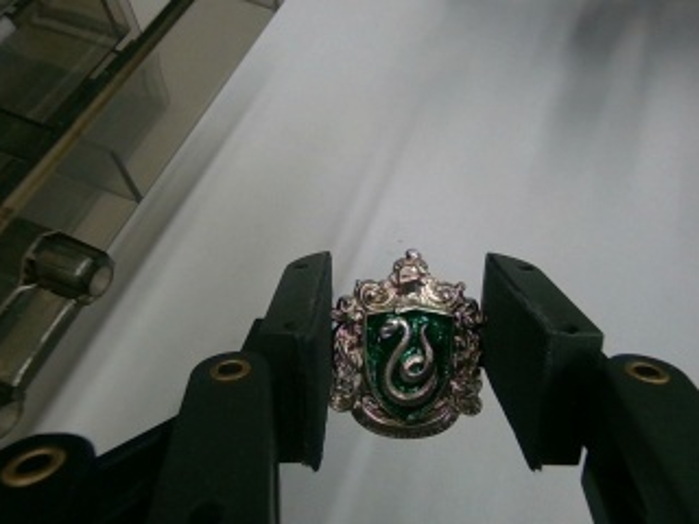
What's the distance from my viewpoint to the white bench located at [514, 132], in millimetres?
222mm

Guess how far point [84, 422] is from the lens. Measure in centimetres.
15.5cm

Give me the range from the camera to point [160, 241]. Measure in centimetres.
18.6cm

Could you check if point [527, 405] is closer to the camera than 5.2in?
yes

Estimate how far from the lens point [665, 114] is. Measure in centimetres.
23.3cm

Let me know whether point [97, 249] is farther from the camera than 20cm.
no

